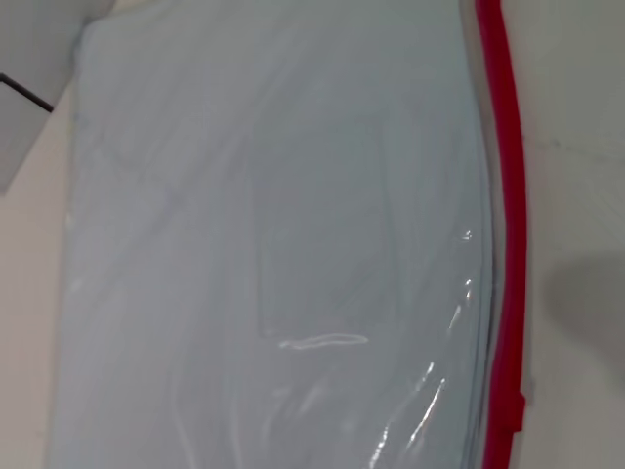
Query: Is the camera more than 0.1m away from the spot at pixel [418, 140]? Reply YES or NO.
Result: YES
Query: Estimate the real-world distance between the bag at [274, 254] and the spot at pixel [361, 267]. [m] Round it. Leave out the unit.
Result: 0.04
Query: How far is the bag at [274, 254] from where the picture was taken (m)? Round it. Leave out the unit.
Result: 0.26
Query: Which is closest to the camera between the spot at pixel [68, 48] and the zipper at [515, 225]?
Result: zipper at [515, 225]
